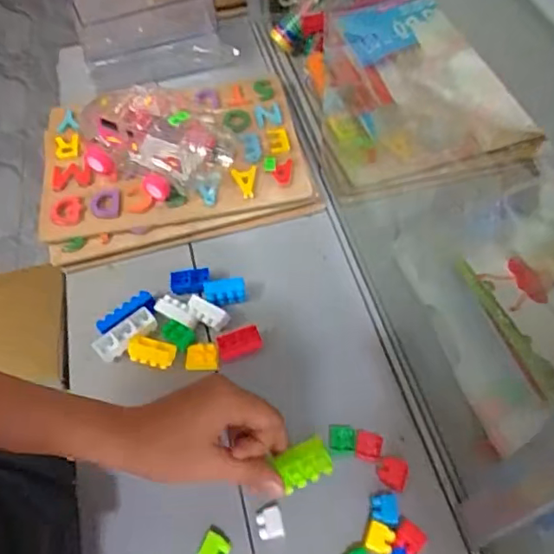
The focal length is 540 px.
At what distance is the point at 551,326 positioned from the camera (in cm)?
45.9

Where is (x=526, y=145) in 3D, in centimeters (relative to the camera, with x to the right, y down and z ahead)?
(21.9, -11.5, 47.2)

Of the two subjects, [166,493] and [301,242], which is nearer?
[166,493]

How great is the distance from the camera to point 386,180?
601 mm

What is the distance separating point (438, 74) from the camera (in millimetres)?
532

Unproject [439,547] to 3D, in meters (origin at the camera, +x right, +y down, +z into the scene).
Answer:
(0.124, 0.206, 0.411)

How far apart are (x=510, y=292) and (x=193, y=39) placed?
21.56 inches

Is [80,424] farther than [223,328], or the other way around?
[223,328]

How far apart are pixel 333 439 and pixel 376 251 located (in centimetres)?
20.9

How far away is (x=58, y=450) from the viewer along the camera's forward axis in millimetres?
323

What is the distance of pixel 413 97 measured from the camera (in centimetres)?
56.3

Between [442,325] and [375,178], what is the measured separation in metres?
0.19

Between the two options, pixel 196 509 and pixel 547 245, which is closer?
pixel 196 509

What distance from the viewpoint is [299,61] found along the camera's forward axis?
0.74 m

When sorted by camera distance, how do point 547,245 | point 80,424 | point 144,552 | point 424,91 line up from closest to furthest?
point 80,424 → point 144,552 → point 547,245 → point 424,91

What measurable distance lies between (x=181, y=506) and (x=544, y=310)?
1.153 ft

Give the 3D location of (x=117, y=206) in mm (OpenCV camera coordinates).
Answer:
(-176, -78, 594)

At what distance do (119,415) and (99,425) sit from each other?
1.3 centimetres

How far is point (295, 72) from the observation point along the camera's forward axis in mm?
730

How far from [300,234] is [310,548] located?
0.31m

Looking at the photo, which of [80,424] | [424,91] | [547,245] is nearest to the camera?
[80,424]

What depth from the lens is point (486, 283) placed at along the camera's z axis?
492 millimetres

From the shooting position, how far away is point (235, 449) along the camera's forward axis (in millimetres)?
332
